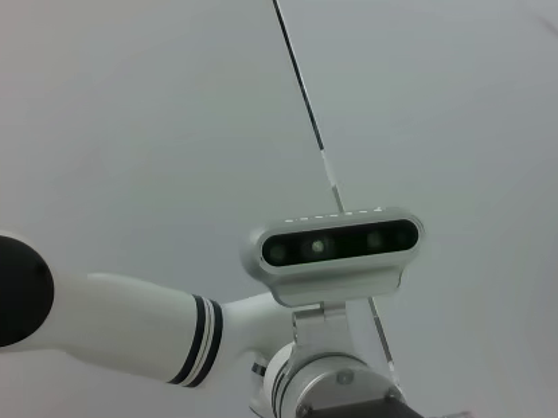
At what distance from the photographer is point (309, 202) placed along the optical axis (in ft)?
2.449

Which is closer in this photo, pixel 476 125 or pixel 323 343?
pixel 323 343

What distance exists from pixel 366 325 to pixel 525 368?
14.8cm

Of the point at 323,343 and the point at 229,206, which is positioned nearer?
the point at 323,343

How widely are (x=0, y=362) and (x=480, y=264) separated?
1.425 feet

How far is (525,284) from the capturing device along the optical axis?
2.405 feet

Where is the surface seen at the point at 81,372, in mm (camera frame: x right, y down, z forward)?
(-173, 144, 722)

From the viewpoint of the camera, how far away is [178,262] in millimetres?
732

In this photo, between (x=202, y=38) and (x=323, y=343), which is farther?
(x=202, y=38)

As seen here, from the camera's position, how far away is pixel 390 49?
758 millimetres

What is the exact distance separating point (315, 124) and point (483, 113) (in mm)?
155

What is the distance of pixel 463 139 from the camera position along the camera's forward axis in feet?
2.451

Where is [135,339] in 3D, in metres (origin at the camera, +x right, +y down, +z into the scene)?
(-0.082, 0.074, 0.467)

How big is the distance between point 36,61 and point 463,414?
1.621 ft

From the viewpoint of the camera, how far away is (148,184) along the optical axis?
735 millimetres

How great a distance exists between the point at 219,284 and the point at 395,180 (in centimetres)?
18.8

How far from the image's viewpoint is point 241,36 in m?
0.748

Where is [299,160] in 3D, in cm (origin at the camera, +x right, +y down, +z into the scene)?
(1.9, -4.5, 74.8)

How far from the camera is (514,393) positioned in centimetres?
72.6

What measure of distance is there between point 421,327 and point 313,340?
1.096ft

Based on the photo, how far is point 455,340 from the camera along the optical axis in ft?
2.410
